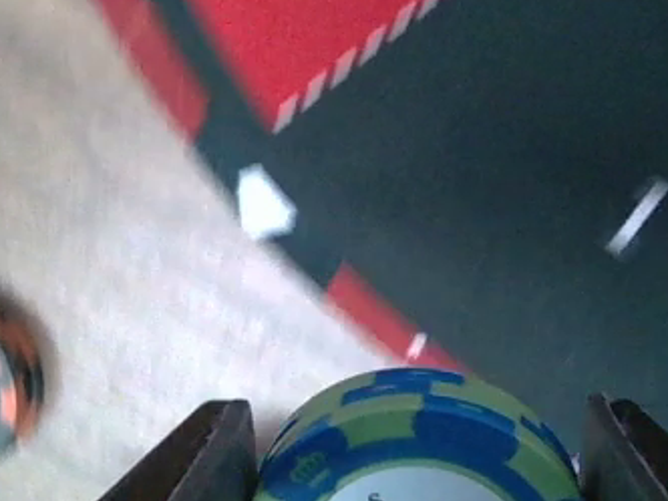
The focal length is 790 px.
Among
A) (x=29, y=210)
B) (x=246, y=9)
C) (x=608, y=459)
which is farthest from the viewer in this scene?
(x=29, y=210)

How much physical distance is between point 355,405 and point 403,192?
0.078m

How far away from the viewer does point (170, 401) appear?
0.184m

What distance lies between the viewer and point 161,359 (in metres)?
0.182

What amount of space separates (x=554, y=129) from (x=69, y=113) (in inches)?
4.07

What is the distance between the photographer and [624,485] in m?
0.078

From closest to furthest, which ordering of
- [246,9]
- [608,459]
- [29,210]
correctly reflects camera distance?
[608,459]
[246,9]
[29,210]

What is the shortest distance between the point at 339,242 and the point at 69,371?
0.071 m

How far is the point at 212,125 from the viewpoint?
16.5 cm

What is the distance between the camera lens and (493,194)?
0.510 feet

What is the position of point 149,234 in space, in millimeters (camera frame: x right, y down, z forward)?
(-40, -4, 176)

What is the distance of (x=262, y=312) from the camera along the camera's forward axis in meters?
0.174

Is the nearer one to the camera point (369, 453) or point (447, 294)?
point (369, 453)

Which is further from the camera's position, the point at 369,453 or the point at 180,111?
the point at 180,111

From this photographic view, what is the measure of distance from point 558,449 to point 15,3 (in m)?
0.146

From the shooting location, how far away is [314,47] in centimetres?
15.7

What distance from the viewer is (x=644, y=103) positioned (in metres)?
0.145

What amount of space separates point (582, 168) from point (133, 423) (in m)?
0.114

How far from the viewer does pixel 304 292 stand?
171 millimetres

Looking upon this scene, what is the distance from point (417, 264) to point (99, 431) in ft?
0.276

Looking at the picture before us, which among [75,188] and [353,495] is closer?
[353,495]

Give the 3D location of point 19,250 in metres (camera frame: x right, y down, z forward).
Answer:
(-0.070, -0.001, 0.183)

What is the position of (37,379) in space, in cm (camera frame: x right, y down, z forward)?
(-6.6, 2.8, 18.7)
